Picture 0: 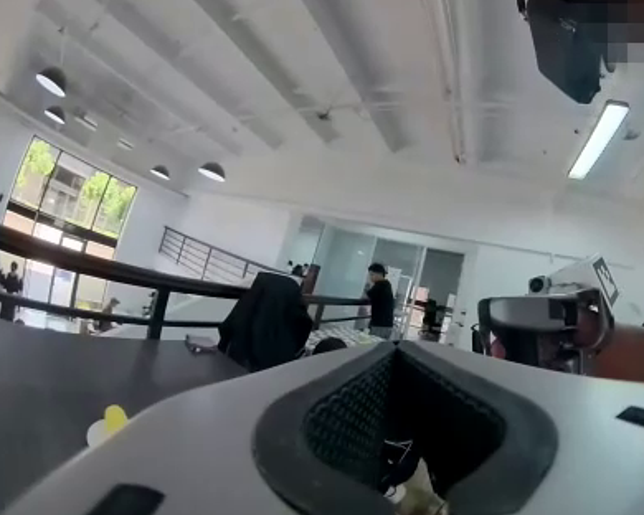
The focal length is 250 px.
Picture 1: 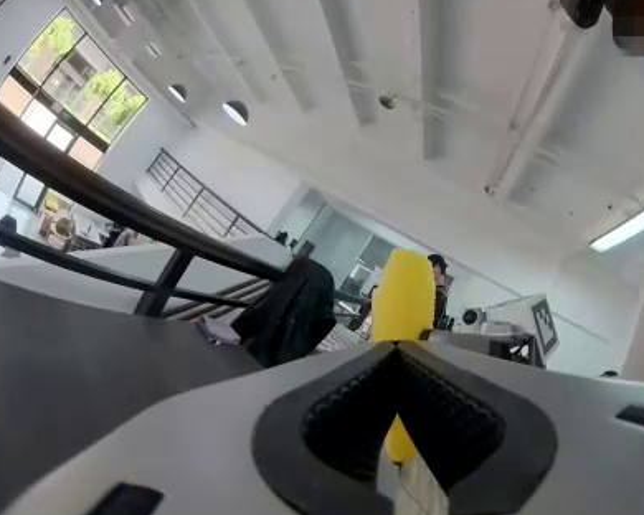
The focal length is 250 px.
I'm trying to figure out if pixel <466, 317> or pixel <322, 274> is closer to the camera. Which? pixel <466, 317>
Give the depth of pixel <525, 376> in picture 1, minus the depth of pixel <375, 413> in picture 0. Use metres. -0.041 m
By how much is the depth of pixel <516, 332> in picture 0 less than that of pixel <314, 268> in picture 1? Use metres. 0.915 m
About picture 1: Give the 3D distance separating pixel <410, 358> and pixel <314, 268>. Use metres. 1.022 m
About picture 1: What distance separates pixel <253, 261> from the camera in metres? 0.952 m
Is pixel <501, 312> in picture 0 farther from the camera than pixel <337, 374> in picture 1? yes
